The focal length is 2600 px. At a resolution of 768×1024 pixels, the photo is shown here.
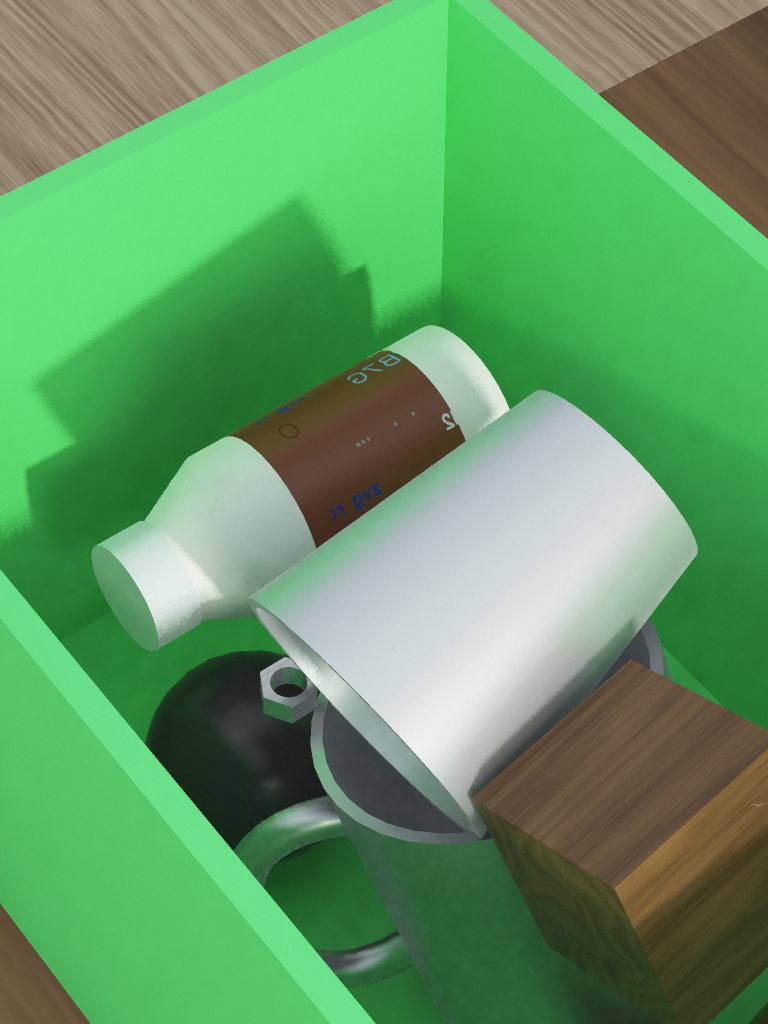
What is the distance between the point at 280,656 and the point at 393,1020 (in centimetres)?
9.8

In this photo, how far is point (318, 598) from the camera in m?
0.556

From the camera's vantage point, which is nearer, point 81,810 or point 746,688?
point 81,810

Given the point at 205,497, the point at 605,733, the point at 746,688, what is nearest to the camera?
the point at 605,733

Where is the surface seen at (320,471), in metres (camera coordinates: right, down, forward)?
(-0.016, -0.010, 0.646)

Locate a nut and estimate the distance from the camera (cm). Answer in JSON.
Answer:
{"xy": [286, 705], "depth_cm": 61.0}

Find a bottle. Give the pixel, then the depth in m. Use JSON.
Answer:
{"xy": [292, 484], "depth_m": 0.643}

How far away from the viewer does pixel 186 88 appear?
2085 millimetres

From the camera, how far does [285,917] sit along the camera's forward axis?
495mm

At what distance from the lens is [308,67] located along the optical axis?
2.110ft

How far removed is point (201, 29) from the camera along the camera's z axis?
2129 millimetres

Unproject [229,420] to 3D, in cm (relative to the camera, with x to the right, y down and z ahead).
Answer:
(-4.3, -2.5, 72.1)

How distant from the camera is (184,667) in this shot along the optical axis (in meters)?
0.734

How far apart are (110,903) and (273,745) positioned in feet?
0.278

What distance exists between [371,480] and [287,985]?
0.612ft

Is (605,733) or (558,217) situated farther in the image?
(558,217)

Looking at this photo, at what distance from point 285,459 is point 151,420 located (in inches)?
2.57

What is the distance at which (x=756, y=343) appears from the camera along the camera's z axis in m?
0.619

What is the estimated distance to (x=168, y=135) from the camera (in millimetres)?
627
